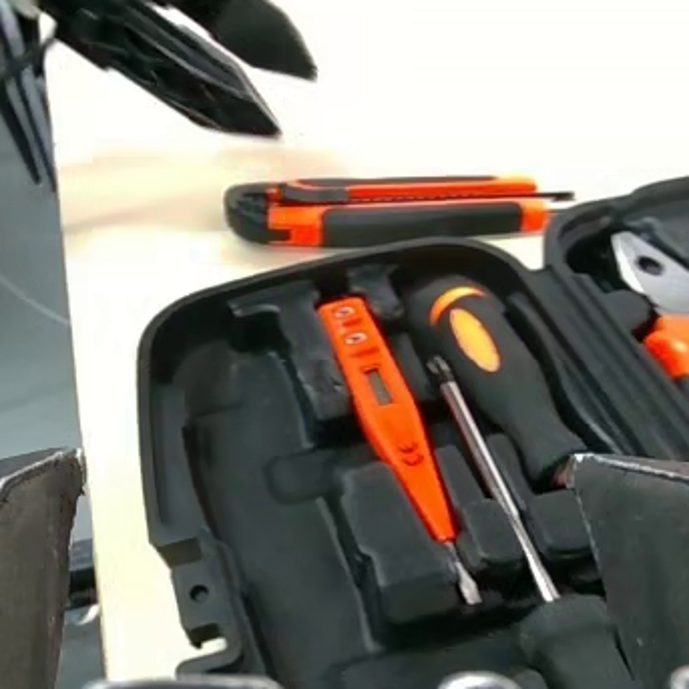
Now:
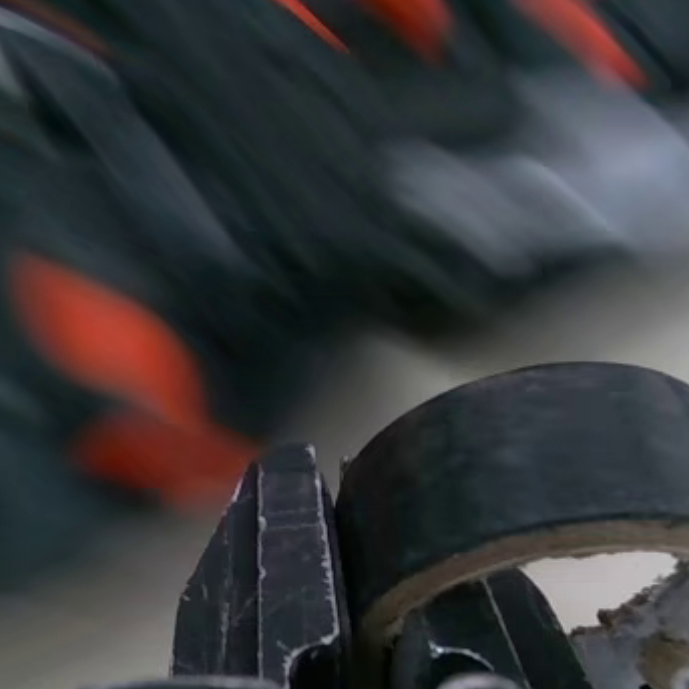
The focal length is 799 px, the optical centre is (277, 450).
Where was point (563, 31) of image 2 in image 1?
out of view
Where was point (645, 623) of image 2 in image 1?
out of view
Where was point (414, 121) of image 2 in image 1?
out of view
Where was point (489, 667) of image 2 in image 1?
on the gripper
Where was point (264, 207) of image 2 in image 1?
out of view
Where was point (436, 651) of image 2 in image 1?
on the gripper
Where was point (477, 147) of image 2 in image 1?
out of view
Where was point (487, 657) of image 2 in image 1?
on the gripper
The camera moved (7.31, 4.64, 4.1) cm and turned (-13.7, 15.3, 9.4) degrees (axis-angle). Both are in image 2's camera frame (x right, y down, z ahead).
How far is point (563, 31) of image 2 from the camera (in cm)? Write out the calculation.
Same point in image 1: out of view, so can't triangulate
Depth ~ 19.9 cm
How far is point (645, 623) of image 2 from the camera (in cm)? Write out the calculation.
Same point in image 1: out of view, so can't triangulate
Depth ~ 8.9 cm
